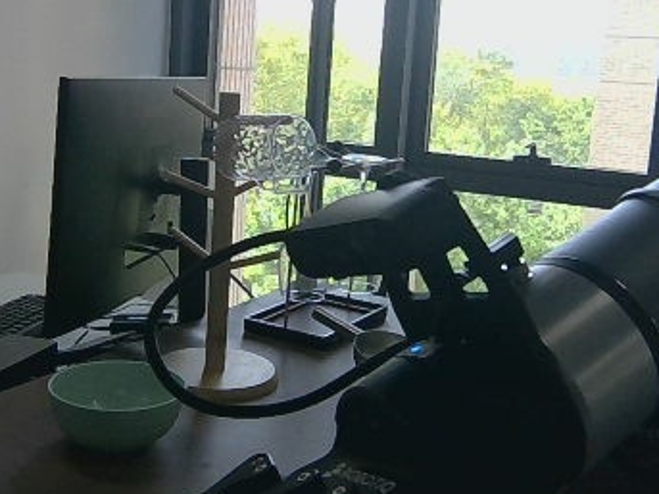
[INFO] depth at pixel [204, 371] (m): 1.053
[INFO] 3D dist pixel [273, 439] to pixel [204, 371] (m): 0.170
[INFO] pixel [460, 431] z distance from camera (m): 0.333
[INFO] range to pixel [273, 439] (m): 0.917
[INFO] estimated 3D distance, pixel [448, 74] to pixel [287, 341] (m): 1.801
